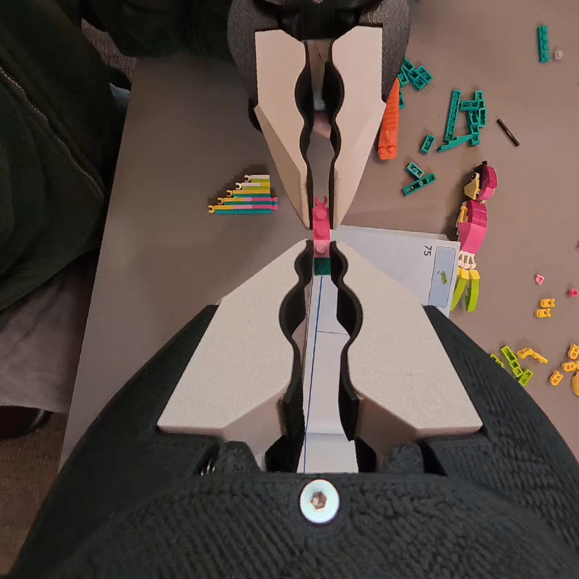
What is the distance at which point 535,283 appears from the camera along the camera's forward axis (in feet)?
0.999

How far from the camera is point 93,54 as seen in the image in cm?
28.6

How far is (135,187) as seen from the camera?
0.295m

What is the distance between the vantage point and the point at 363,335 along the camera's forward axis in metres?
0.085

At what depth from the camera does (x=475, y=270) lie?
28.6cm

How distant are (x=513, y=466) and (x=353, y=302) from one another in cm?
5.4

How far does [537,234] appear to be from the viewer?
0.983 feet

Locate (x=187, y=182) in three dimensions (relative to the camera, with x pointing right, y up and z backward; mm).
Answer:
(-87, 95, -295)

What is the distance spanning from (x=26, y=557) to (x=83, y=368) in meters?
0.292

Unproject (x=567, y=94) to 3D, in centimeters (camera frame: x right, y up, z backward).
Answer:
(27.3, 19.2, -28.5)

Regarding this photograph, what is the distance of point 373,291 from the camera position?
10.0 cm

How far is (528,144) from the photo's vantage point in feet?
0.953

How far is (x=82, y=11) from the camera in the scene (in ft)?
0.916

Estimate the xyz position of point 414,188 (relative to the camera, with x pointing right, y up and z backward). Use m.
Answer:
(0.118, 0.095, -0.290)

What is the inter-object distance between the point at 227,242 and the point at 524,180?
291 mm

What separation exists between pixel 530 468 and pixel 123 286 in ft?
1.020
